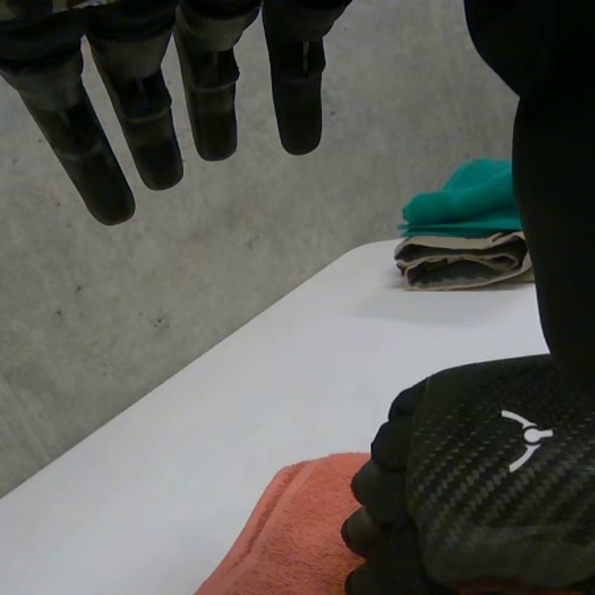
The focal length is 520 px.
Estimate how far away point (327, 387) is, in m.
0.525
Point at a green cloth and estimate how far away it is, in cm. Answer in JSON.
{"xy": [475, 205], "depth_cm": 58.5}
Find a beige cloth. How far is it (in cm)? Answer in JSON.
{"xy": [434, 263], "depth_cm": 64.9}
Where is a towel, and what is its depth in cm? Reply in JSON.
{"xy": [461, 230], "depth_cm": 61.2}
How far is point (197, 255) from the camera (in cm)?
76.4
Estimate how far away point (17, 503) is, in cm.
55.7
